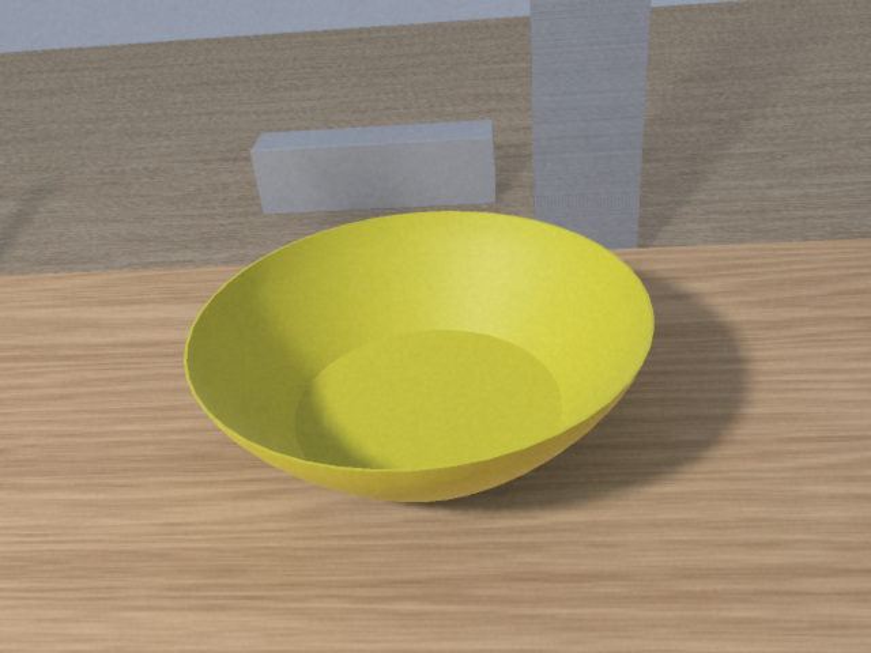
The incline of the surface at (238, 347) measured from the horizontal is 55 degrees.
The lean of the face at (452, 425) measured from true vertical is 90 degrees.
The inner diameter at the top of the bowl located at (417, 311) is 23.4 cm.
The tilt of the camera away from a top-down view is 57 degrees.
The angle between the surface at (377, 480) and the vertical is 23 degrees.
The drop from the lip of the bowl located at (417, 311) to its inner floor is 6.1 cm.
